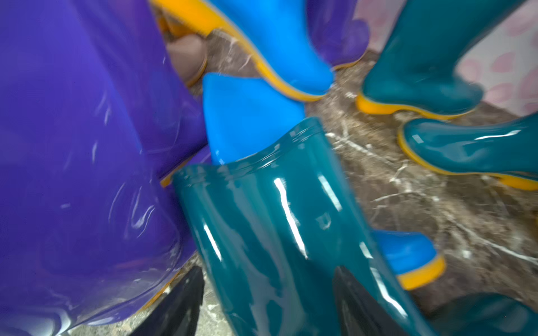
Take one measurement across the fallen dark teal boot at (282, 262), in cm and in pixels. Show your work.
Real span ≈ 14.1 cm
Opposite edges: (215, 290), (369, 227)
Apparent span = sqrt((369 - 215)^2 + (290 - 227)^2) = 166 px
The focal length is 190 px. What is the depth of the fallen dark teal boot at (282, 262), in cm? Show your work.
Depth = focal length * real span / apparent span = 190 * 14.1 / 166 = 16.1 cm
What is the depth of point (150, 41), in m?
0.163
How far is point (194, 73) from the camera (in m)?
0.371
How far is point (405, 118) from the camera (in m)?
0.375
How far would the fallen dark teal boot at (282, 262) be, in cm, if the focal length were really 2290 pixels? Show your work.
Depth = focal length * real span / apparent span = 2290 * 14.1 / 166 = 194.5 cm
